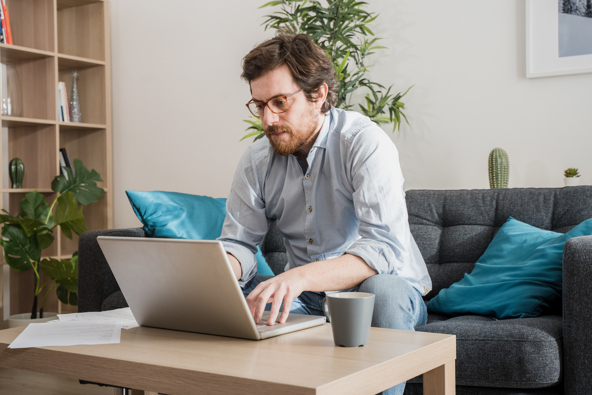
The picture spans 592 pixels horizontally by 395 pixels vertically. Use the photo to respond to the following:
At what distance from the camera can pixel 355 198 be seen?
1331 millimetres

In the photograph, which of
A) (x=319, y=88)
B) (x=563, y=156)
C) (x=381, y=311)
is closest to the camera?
(x=381, y=311)

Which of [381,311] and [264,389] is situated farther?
[381,311]

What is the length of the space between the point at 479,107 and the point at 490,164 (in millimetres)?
356

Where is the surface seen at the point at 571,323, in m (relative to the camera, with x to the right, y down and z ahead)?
(0.63, 0.29, 1.27)

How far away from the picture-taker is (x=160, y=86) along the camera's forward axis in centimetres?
336

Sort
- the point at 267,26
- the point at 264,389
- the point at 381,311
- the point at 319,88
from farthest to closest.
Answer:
the point at 267,26 → the point at 319,88 → the point at 381,311 → the point at 264,389

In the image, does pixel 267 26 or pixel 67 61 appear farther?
pixel 67 61

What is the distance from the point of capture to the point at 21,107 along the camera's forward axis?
10.8 feet

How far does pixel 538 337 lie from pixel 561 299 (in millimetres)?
329

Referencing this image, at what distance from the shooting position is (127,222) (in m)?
3.49

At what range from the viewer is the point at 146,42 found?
11.2 ft

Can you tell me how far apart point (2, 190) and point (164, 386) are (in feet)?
8.96

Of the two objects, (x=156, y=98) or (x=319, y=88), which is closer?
(x=319, y=88)

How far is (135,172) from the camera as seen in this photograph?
11.4ft

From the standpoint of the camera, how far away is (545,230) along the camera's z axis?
181 cm

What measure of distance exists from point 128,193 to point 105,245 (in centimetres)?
95

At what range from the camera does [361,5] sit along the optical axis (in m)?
2.64

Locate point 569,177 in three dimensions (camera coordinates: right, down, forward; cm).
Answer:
(105, -8, 213)

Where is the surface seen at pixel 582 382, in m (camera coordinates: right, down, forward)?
(0.65, 0.42, 1.25)

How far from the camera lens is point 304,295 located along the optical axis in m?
1.39

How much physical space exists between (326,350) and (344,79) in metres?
1.90

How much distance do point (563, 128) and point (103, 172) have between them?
2627 millimetres
